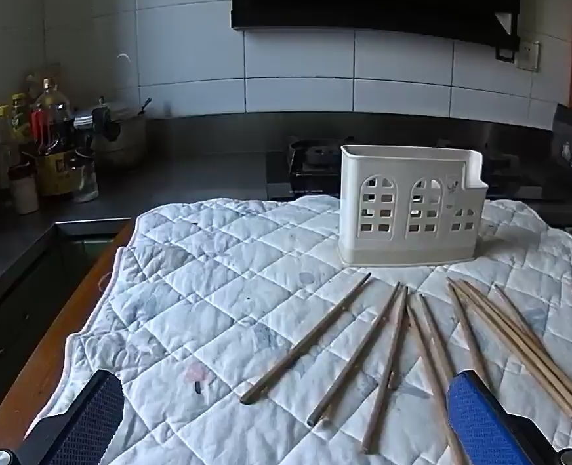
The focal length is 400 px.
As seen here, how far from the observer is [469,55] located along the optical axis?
3.757 ft

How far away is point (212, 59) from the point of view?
113.2 cm

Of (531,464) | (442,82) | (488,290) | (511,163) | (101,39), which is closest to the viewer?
(531,464)

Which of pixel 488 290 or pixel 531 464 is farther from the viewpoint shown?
pixel 488 290

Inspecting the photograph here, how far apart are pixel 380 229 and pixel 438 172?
10.1 cm

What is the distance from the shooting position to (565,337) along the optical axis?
1.180 ft

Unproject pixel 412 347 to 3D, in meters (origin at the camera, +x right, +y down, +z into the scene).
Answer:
(0.121, 0.109, 0.362)

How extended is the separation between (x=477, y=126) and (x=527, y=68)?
31.3cm

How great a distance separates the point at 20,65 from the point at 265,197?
85.1 centimetres

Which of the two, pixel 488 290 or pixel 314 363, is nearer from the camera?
pixel 314 363

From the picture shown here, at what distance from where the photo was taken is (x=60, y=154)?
807 mm

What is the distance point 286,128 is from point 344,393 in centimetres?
100.1

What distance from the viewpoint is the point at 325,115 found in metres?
1.20

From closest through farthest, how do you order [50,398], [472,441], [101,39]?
[472,441] < [50,398] < [101,39]

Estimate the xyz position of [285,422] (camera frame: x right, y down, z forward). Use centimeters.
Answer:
(0.0, 14.4, 28.4)

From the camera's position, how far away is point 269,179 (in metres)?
0.93

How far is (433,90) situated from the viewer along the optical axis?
1.20 metres

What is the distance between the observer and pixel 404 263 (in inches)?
20.13

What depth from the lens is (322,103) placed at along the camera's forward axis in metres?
1.21

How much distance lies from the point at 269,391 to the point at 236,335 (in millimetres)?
82

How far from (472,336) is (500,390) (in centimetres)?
7.8

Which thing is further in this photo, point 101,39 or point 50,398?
point 101,39

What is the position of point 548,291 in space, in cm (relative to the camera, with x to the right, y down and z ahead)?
(34.0, 7.1, 44.1)
